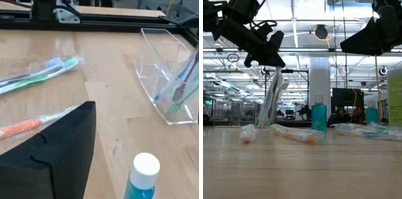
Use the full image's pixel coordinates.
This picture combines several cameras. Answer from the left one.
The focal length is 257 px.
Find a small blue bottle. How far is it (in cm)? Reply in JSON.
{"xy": [140, 181], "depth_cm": 20.8}
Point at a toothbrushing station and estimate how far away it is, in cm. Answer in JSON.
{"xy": [167, 85], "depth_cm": 40.2}
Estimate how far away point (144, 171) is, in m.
0.205
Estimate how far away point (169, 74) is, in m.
0.498
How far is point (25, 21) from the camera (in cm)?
57.6
